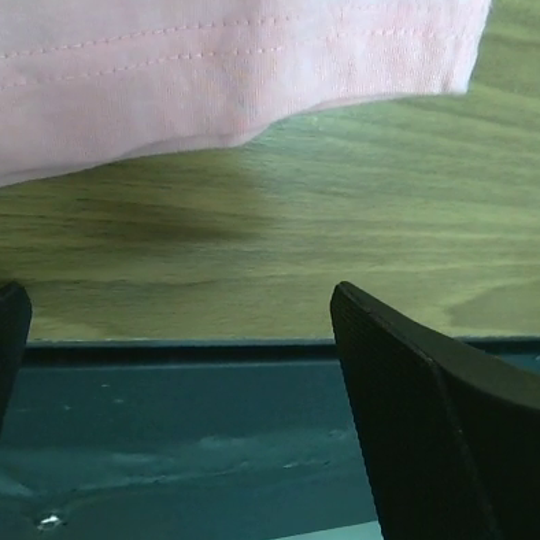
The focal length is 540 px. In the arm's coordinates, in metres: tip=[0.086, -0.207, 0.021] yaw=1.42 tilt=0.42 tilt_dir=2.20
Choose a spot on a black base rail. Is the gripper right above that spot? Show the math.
Black base rail: pixel (195, 444)
Where the gripper would land: (162, 267)
Offset right in the picture ≈ 0.010 m
Offset up in the picture ≈ -0.090 m
Picture right, in the arm's axes = (cos(yaw), sin(yaw)) = (cos(1.42), sin(1.42)) = (0.150, 0.989)
Picture up, in the arm's axes = (-sin(yaw), cos(yaw)) = (-0.989, 0.150)
Move = offset right × picture right + offset up × picture up = 0.010 × (0.150, 0.989) + (-0.090) × (-0.989, 0.150) = (0.091, -0.004) m
New position = tip + move = (0.086, -0.207) + (0.091, -0.004) = (0.177, -0.211) m
Length of the move = √(0.091² + (-0.004)²) = 0.091 m
Lined up (within 0.02 m)? 0.091 ≥ 0.02, so no
